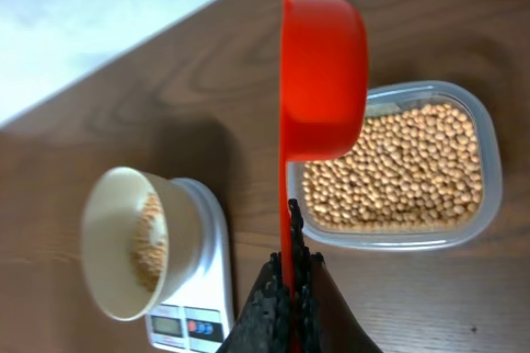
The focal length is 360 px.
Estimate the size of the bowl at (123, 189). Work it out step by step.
Physical size: about 16.4 cm
Opposite edges: (116, 319), (159, 176)
Size in pixels = sqrt((159 - 116)^2 + (319 - 176)^2) = 149 px
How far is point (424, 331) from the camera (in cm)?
30.5
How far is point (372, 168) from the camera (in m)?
0.293
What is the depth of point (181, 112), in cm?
51.1
